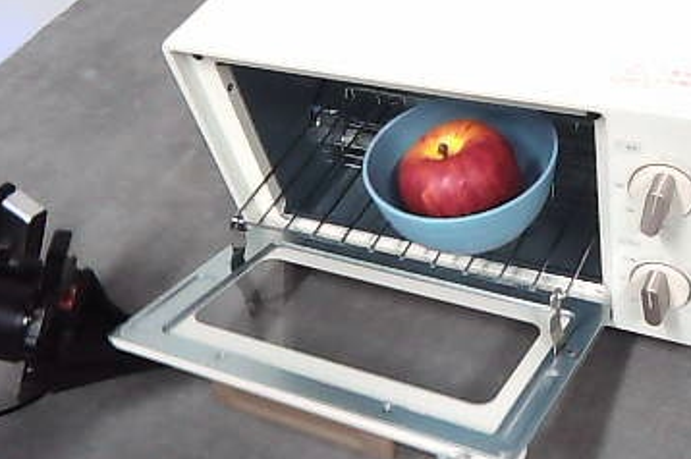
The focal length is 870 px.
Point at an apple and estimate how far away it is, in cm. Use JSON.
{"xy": [460, 168], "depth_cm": 53.0}
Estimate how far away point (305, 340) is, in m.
0.646
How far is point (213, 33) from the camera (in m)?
0.546
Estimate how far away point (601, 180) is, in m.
0.478
